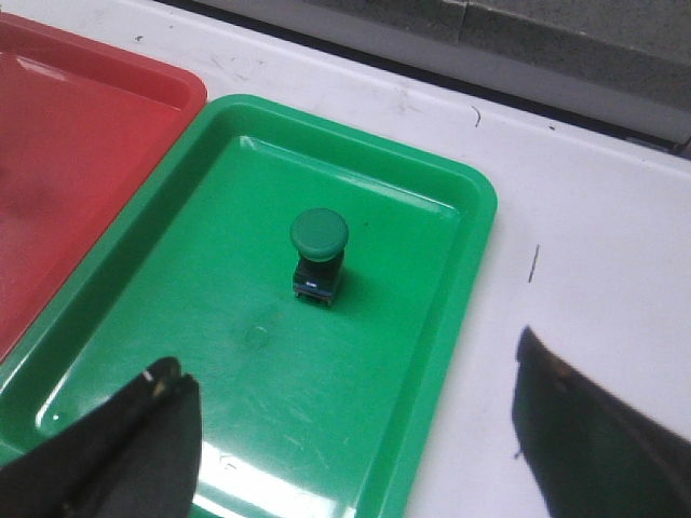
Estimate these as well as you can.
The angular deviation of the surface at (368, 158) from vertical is 15 deg.
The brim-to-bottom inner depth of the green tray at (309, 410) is 3 cm.
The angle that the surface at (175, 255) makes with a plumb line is 89 deg.
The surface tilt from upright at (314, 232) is 89 deg.
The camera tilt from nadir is 31 deg.
